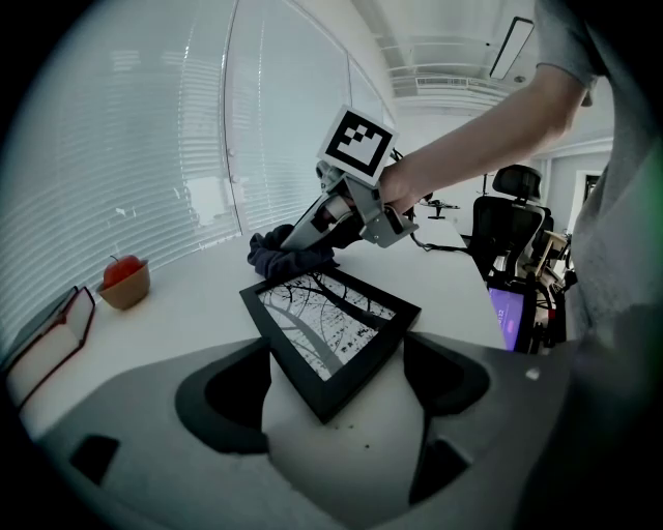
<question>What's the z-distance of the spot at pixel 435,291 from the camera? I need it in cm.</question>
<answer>Maybe 16.8 cm.</answer>
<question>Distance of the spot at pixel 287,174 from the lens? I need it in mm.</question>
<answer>About 683 mm.</answer>
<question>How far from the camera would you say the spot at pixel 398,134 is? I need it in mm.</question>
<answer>Somewhere near 123 mm.</answer>
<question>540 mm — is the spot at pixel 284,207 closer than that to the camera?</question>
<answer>No</answer>
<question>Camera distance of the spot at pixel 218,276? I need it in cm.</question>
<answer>Maybe 23.0 cm.</answer>
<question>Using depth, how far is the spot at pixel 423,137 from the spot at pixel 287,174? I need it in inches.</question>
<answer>The distance is about 129.9 in.</answer>
